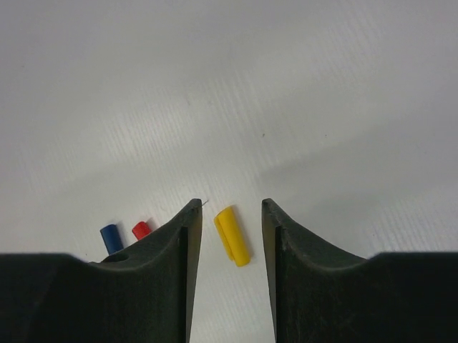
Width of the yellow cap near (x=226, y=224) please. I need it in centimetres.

approx. 1.5cm

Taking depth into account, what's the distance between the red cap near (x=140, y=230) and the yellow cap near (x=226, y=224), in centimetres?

approx. 7.0cm

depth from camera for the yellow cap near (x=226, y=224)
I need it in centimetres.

approx. 19.9cm

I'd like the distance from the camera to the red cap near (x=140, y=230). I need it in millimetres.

approx. 217mm

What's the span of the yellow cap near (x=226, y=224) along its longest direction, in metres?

approx. 0.041m

